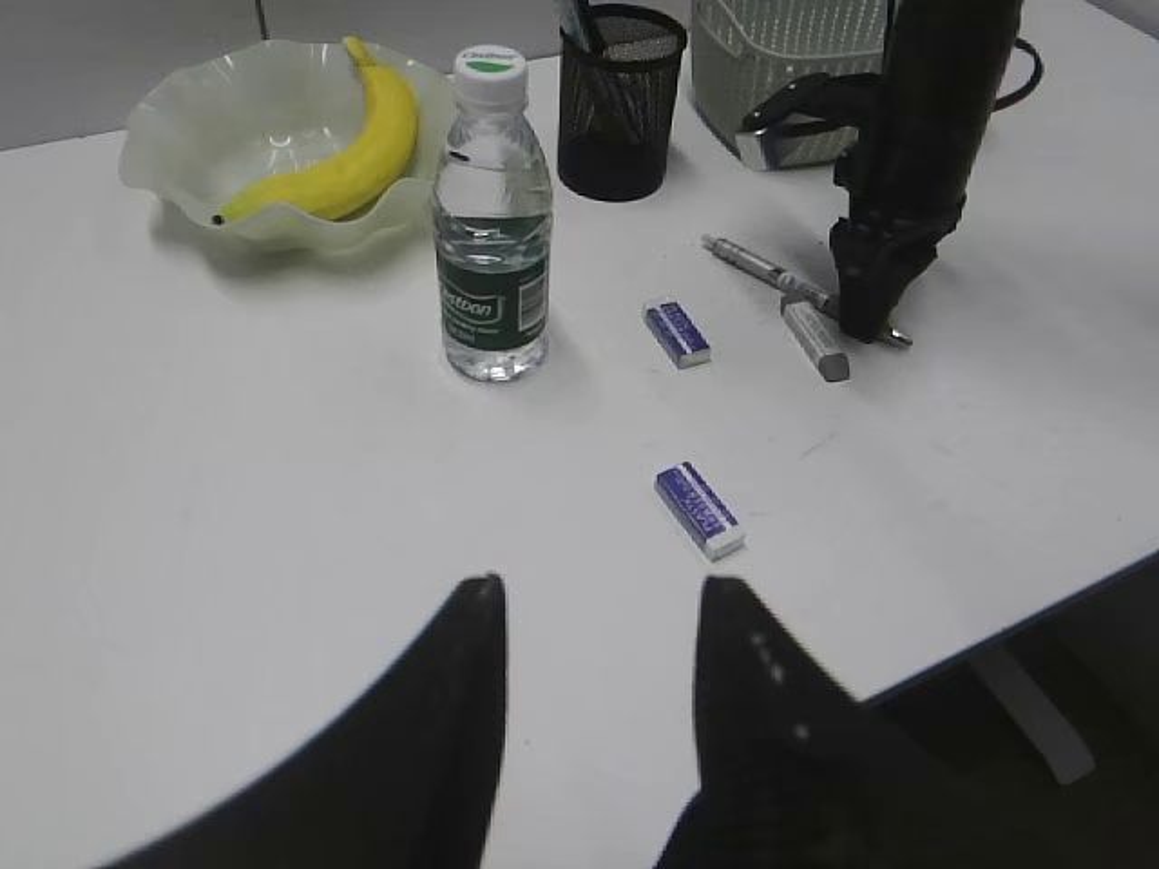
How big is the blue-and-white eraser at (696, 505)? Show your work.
Real size ~ 5.0 cm
Edges: (668, 469), (731, 551)
Size in the image = sqrt((731 - 668)**2 + (551 - 469)**2) = 103 px
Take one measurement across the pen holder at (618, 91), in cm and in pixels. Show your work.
Real size ~ 7.4 cm
Edges: (559, 93), (672, 112)
Size in the image = sqrt((672 - 559)**2 + (112 - 93)**2) = 115 px
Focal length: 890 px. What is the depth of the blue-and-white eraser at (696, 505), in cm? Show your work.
Depth = focal length * real size / size in the image = 890 * 5.0 / 103 = 43.2 cm
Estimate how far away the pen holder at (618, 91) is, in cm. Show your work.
Depth = focal length * real size / size in the image = 890 * 7.4 / 115 = 57.3 cm
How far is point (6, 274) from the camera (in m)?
0.53
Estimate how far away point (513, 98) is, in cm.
38.5
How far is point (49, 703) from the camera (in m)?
0.35
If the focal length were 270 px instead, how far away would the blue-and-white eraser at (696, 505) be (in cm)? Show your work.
Depth = focal length * real size / size in the image = 270 * 5.0 / 103 = 13.1 cm
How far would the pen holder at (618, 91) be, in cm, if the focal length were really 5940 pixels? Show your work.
Depth = focal length * real size / size in the image = 5940 * 7.4 / 115 = 382.2 cm
